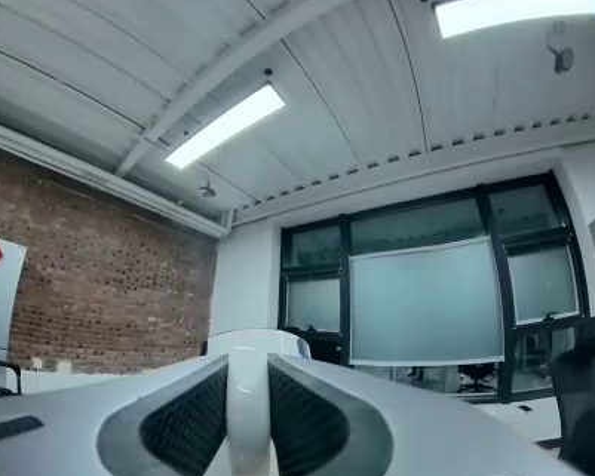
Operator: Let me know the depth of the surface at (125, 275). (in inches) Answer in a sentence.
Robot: The surface at (125, 275) appears at a camera distance of 89.4 in.
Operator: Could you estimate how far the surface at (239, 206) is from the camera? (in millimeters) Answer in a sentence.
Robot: The surface at (239, 206) sits 3558 mm from the camera.
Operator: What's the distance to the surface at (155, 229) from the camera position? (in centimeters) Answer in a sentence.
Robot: Along the camera's viewing axis, the surface at (155, 229) is 275.9 cm out.
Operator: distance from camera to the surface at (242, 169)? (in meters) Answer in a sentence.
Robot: The z-distance from the camera to the surface at (242, 169) is 2.661 m.
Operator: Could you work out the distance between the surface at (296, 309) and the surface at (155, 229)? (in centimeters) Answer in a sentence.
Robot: The surface at (296, 309) and the surface at (155, 229) sit about 232.8 cm from each other.
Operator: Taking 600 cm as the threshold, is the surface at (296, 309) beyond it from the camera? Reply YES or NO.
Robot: NO
